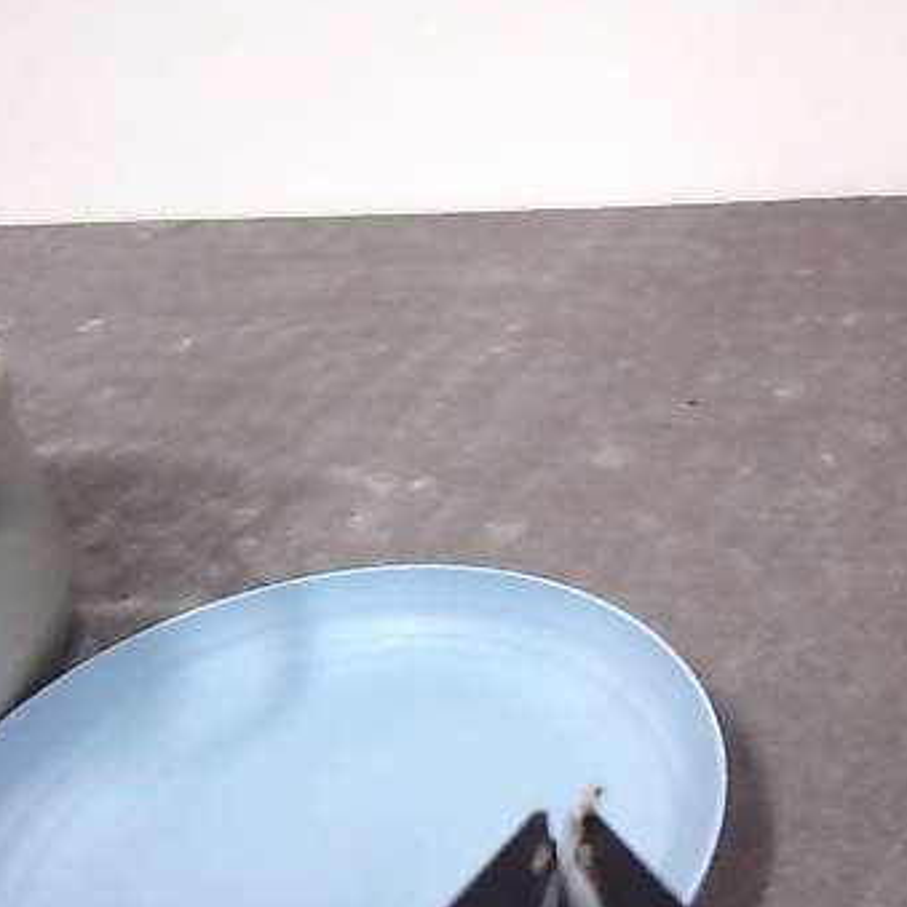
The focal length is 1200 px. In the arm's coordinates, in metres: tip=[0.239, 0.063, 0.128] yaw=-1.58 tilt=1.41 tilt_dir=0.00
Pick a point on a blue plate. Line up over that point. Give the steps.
Blue plate: at (236, 812)
Where the gripper would land: below the picture
Gap right in the picture ≈ -0.095 m
Gap up in the picture ≈ 0.150 m
Picture right, in the arm's axes = (cos(yaw), sin(yaw)) = (cos(-1.58), sin(-1.58)) = (-0.009, -1.000)
Picture up, in the arm's axes = (-sin(yaw), cos(yaw)) = (1.000, -0.009)
Move = gap right × picture right + gap up × picture up = -0.095 × (-0.009, -1.000) + 0.150 × (1.000, -0.009) = (0.151, 0.094) m
Target = tip + move = (0.239, 0.063) + (0.151, 0.094) = (0.390, 0.157) m
Distance to move = √(0.151² + 0.094²) = 0.178 m
Lined up before moving (within 0.02 m)? 0.178 ≥ 0.02, so no
